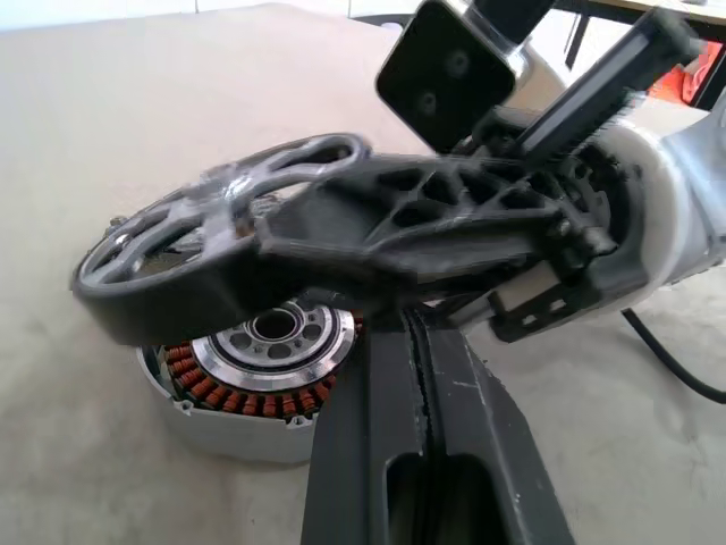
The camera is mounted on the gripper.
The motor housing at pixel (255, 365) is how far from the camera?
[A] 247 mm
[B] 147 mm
B
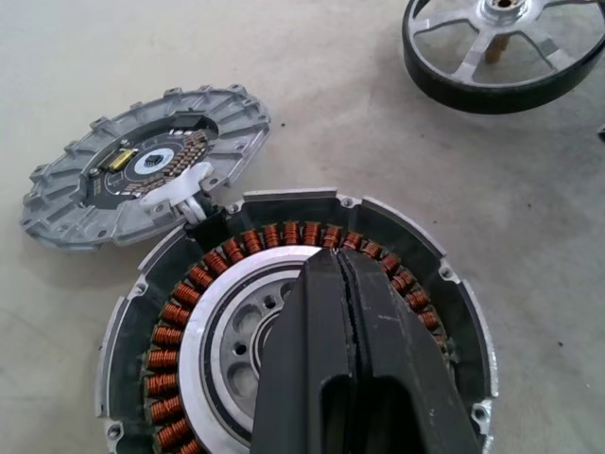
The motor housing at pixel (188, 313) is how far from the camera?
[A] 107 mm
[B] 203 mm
A
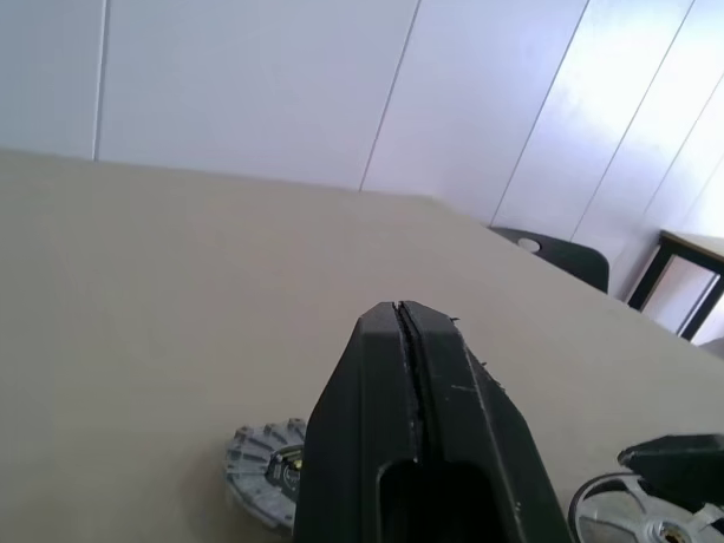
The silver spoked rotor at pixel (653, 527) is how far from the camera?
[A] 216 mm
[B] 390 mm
A
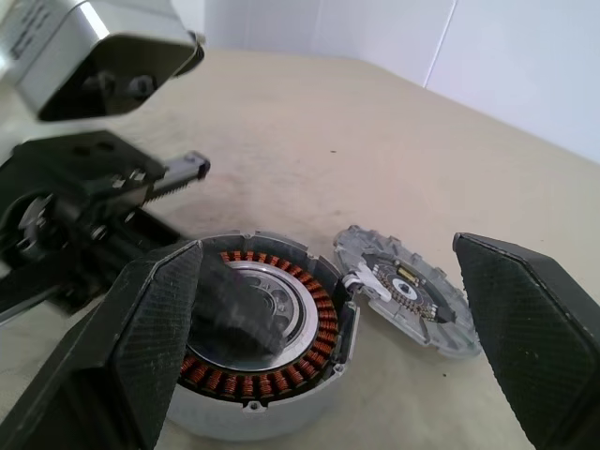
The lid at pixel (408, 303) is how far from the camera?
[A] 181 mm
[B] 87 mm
A
